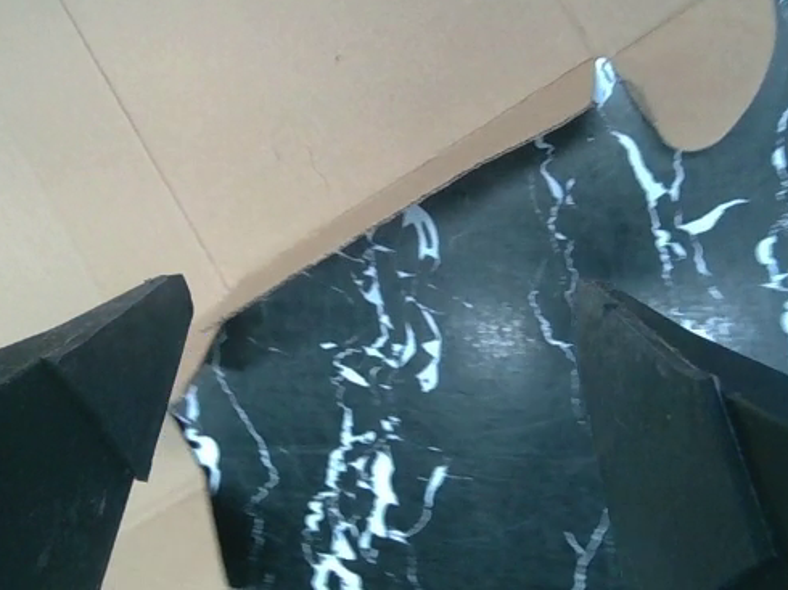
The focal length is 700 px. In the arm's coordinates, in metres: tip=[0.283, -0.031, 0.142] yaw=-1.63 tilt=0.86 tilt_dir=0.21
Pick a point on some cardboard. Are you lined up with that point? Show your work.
Cardboard: at (118, 60)
Going straight down, the gripper lands at: (483, 238)
Offset right in the image ≈ -0.163 m
Offset up in the image ≈ 0.077 m
Image right, in the arm's axes = (cos(yaw), sin(yaw)) = (cos(-1.63), sin(-1.63)) = (-0.059, -0.998)
Image up, in the arm's axes = (-sin(yaw), cos(yaw)) = (0.998, -0.059)
Move = offset right × image right + offset up × image up = -0.163 × (-0.059, -0.998) + 0.077 × (0.998, -0.059) = (0.086, 0.158) m
New position = tip + move = (0.283, -0.031) + (0.086, 0.158) = (0.369, 0.127) m
Length of the move = √(0.086² + 0.158²) = 0.180 m
Lined up (within 0.02 m)? 0.180 ≥ 0.02, so no
